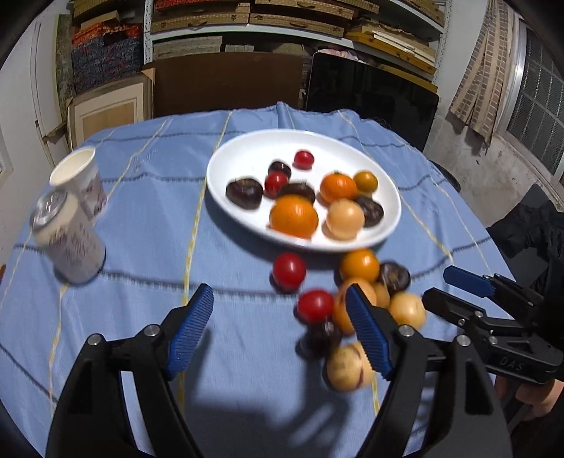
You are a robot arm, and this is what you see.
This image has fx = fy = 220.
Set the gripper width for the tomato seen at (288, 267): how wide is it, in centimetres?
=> 3 centimetres
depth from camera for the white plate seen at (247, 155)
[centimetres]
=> 31 centimetres
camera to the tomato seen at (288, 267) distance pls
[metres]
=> 0.18 metres
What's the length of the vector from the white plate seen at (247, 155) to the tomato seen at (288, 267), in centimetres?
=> 20 centimetres
